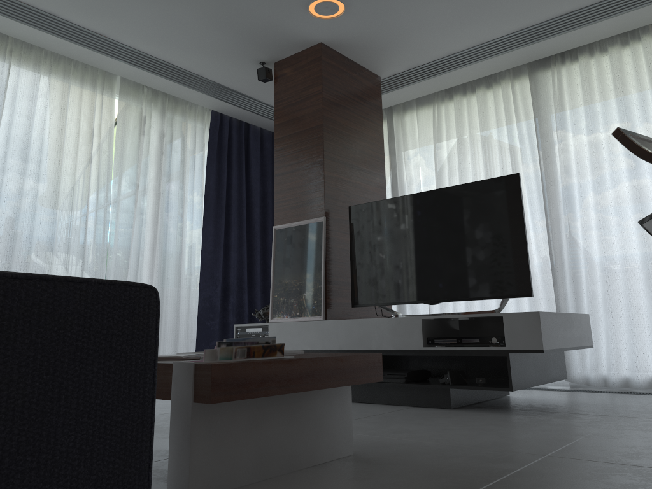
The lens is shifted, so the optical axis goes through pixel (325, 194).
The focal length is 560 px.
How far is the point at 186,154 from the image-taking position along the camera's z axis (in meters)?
5.24

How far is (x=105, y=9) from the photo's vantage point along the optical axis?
12.3ft

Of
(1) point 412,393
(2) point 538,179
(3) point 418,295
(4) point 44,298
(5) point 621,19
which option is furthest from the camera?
(2) point 538,179

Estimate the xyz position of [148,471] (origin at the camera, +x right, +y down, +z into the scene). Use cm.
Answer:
(-28, 43, 87)

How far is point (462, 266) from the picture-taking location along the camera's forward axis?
335 cm

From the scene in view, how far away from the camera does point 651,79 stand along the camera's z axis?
406cm

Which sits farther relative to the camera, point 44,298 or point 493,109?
point 493,109

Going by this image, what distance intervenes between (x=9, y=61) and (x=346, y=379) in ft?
11.6

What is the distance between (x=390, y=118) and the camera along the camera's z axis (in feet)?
18.3

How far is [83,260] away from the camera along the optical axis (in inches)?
166

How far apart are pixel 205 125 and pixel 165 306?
1.74 m

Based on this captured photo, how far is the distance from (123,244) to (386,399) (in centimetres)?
247

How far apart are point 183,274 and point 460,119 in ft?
9.27

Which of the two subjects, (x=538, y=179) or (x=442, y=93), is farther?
(x=442, y=93)

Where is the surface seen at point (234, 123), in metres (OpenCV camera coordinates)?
(-0.92, -0.71, 5.69)

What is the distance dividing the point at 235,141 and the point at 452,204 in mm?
2858

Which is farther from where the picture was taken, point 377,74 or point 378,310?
point 377,74

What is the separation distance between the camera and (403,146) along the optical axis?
537cm

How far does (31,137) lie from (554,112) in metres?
3.98

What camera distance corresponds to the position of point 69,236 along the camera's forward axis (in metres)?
4.19

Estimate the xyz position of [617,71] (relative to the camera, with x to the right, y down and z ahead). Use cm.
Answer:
(218, -92, 422)

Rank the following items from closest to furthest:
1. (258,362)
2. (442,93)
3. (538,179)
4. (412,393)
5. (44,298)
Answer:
(44,298) → (258,362) → (412,393) → (538,179) → (442,93)

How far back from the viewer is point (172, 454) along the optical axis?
1.52 metres
